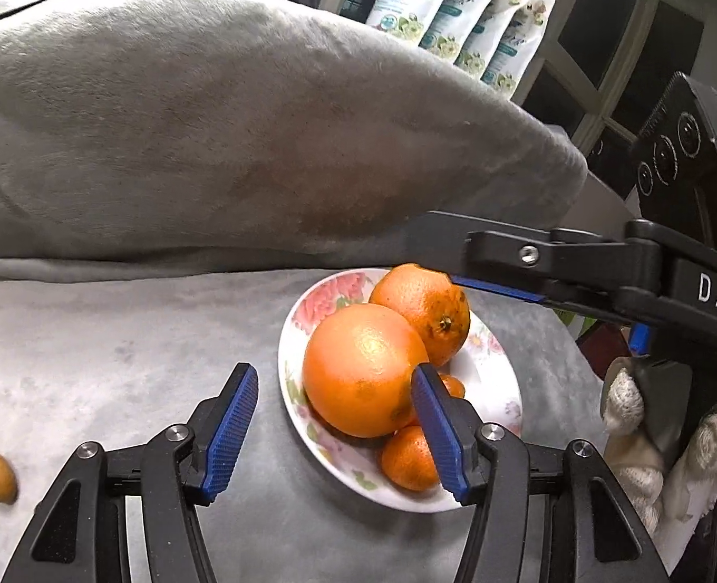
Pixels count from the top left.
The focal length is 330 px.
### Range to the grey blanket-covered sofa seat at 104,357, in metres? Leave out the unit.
0.147

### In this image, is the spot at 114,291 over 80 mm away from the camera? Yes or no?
yes

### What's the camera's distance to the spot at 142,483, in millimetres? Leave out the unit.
51

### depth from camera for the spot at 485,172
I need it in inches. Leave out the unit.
10.7

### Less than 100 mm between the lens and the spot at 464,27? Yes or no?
no

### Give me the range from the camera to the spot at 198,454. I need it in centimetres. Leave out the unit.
6.7

